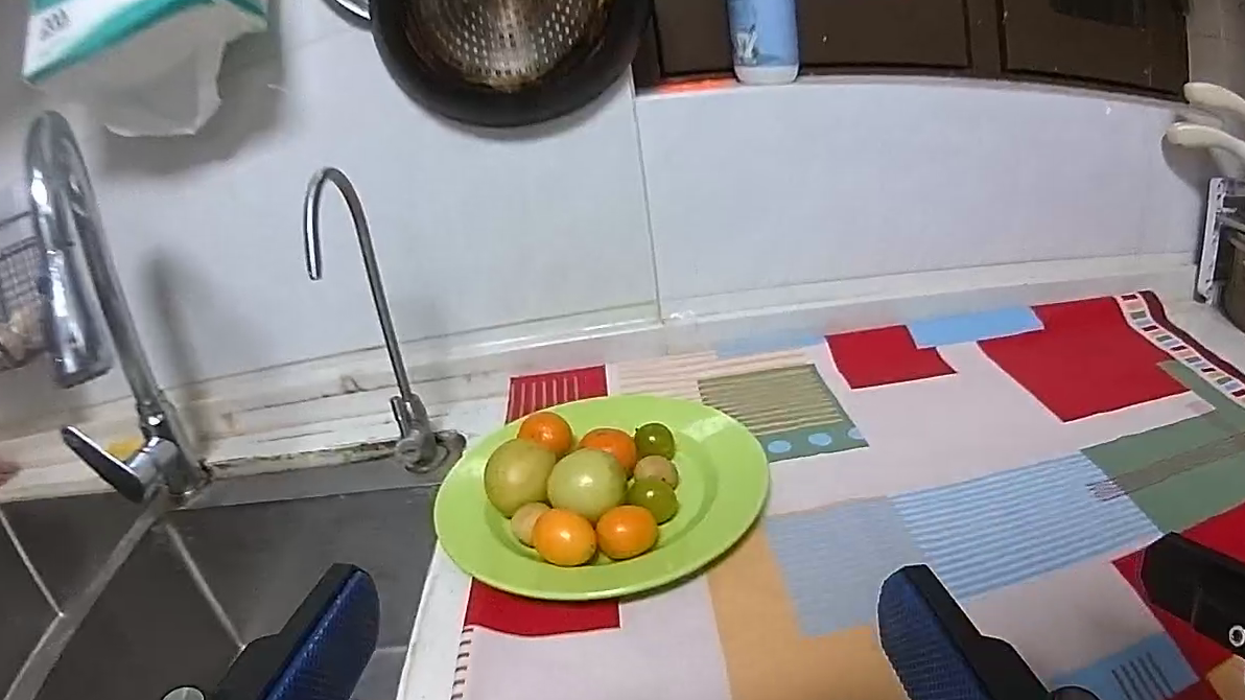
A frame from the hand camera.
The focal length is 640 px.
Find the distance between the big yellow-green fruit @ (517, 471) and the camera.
39.4 cm

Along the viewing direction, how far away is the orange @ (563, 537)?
35.3 cm

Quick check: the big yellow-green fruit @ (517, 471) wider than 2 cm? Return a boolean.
true

